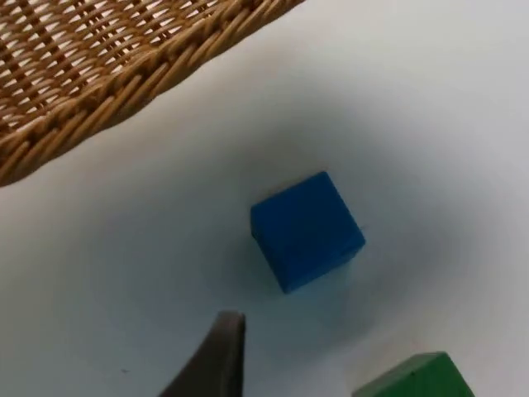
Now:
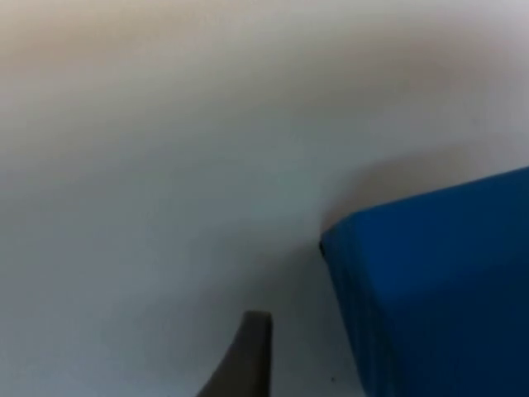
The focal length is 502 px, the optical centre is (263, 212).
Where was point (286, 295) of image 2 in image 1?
[239, 256]
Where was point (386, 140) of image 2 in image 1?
[270, 177]
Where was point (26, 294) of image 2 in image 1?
[119, 281]
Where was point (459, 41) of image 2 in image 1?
[295, 125]
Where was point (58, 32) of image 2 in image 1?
[106, 161]
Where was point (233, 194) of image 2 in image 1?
[205, 217]
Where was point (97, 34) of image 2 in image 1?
[125, 158]
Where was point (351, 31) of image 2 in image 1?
[244, 131]
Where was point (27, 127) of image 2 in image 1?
[102, 207]
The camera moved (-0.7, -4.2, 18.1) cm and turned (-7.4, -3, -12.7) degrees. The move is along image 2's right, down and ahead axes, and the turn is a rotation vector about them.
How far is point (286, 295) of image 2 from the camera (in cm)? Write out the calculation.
Match in image 1: (239, 256)
Lens distortion: small
Without the rotation = (239, 256) rotated by (7.4, 3, 12.7) degrees = (263, 188)
Shift in y = 188 - 295 = -107 px
Pixels from centre = 188 - 212 = -24 px
Depth = (focal length · move down - pixels from centre · move ahead) / shift = (502 · (-4.2) - (-24) · 18.1) / (-107) = (-2108.4 - (-434.4)) / (-107) = -1674 / (-107) = 15.6 cm
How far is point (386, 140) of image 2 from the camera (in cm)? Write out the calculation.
Match in image 1: (270, 177)
Lens distortion: small
Without the rotation = (270, 177) rotated by (7.4, 3, 12.7) degrees = (311, 117)
Shift in x = 311 - 386 = -75 px
Pixels from centre = 311 - 263 = 48 px
Depth = (focal length · move right - pixels from centre · move ahead) / shift = (502 · (-0.7) - 48 · 18.1) / (-75) = (-351.4 - 868.8) / (-75) = -1220.2 / (-75) = 16.3 cm
